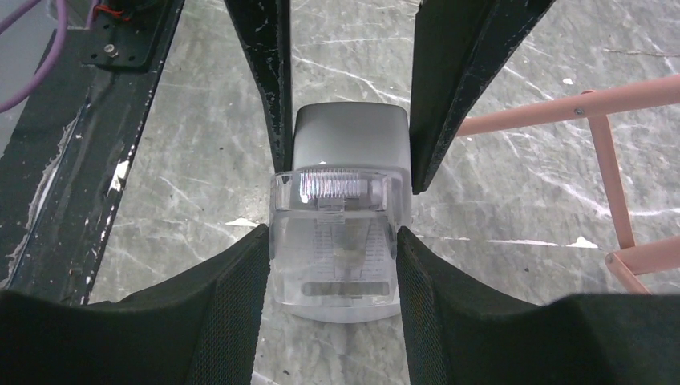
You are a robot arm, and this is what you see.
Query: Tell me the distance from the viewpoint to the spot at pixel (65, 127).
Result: ~334 millimeters.
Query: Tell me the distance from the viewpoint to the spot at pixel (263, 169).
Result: ~327 millimeters.
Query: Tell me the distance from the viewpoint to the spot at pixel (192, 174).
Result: ~324 millimeters.
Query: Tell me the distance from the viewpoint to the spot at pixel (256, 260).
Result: ~121 millimeters.
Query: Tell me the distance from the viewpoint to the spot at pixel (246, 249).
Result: ~115 millimeters.
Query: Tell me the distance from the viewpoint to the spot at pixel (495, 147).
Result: ~338 millimeters.
